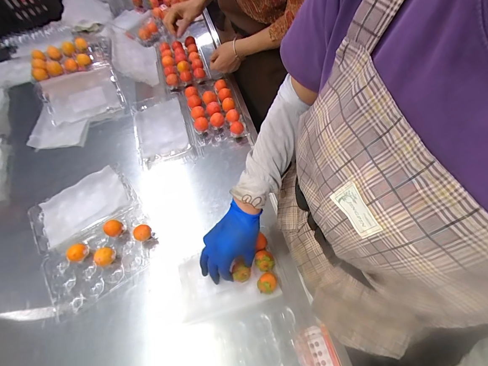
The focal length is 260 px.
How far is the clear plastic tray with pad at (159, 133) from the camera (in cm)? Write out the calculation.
Edge pixels: (150, 102), (167, 161)
Physical span ≈ 17.3 cm
Span in the image = √((167 - 150)² + (161 - 102)²) = 61 px
Depth = focal length × physical span / span in the image = 260 × 17.3 / 61 = 73.7 cm
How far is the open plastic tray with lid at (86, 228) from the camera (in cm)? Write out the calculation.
Edge pixels: (41, 267), (143, 209)
Physical span ≈ 26.4 cm
Span in the image = √((143 - 41)² + (267 - 209)²) = 117 px
Depth = focal length × physical span / span in the image = 260 × 26.4 / 117 = 58.7 cm
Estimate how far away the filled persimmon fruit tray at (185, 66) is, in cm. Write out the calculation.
Edge pixels: (176, 40), (188, 85)
Physical span ≈ 15.1 cm
Span in the image = √((188 - 176)² + (85 - 40)²) = 47 px
Depth = focal length × physical span / span in the image = 260 × 15.1 / 47 = 83.5 cm
